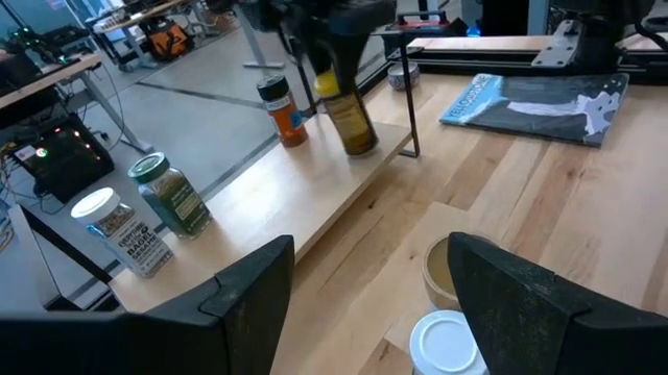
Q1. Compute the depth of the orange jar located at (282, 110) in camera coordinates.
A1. I'd estimate 49.9 centimetres.

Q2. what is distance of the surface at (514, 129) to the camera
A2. It's roughly 48.5 centimetres from the lens.

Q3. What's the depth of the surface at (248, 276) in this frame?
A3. It's about 7.5 centimetres away.

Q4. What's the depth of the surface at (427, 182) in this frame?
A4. About 46.2 centimetres from the camera.

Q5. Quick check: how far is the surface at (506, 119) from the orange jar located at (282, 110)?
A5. Close to 33.7 centimetres.

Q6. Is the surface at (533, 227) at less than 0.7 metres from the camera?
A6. yes

